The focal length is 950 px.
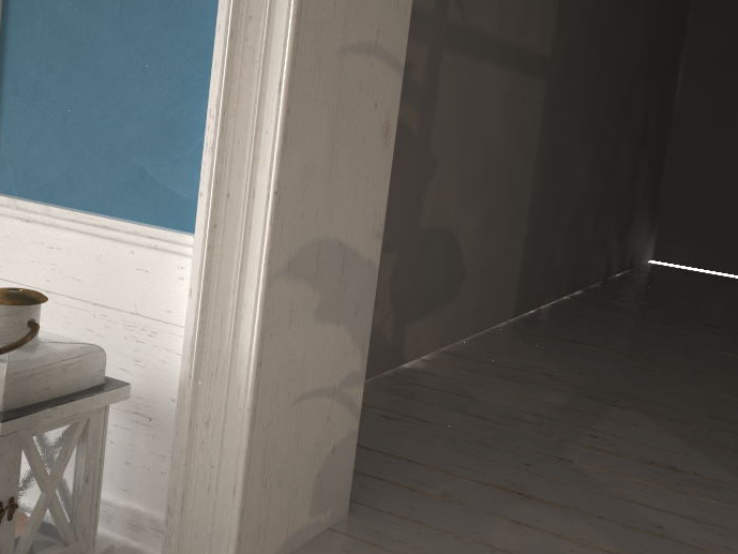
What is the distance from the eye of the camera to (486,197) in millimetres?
3710

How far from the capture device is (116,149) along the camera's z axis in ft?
5.67

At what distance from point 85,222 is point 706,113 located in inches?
239

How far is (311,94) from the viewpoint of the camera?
159 centimetres

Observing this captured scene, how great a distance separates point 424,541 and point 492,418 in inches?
35.7

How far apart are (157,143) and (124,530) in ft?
2.34

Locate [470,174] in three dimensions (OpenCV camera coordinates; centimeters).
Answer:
(38, -38, 351)

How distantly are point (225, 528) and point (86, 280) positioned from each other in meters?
0.53

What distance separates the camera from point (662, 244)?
281 inches

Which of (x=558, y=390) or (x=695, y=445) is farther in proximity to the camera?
(x=558, y=390)

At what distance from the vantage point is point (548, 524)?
211cm

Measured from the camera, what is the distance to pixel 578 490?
2.33 m

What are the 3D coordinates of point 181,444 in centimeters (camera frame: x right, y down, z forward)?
(-32, 28, 165)

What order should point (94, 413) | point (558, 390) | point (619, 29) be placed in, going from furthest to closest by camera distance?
point (619, 29), point (558, 390), point (94, 413)

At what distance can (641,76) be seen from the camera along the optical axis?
5747 millimetres

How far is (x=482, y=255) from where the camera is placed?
3.79 metres

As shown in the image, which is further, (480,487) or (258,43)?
(480,487)

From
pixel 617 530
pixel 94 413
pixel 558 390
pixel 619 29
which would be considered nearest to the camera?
pixel 94 413

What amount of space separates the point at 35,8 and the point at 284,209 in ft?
2.19

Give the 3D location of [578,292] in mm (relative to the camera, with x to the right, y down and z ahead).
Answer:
(1176, 83, 5296)

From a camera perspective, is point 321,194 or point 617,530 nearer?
point 321,194

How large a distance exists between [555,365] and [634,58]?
2.71 metres

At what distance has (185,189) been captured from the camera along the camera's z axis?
1.66 m
